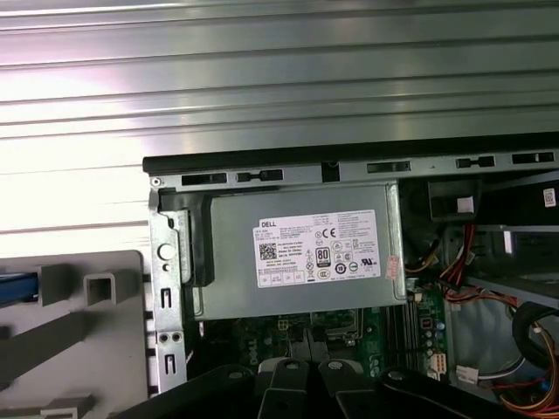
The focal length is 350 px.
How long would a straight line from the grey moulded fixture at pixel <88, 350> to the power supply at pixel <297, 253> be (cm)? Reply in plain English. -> The 3D distance between the grey moulded fixture at pixel <88, 350> and the power supply at pixel <297, 253> comes to 28.0 centimetres.
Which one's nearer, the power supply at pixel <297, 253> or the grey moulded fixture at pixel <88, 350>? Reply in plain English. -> Weighing the power supply at pixel <297, 253> against the grey moulded fixture at pixel <88, 350> for camera distance, the nearer is the power supply.
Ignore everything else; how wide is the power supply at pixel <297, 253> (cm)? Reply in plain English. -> The physical width of the power supply at pixel <297, 253> comes out to 7.6 centimetres.
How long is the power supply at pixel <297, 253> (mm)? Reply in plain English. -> Lengthwise, the power supply at pixel <297, 253> comes in at around 114 millimetres.
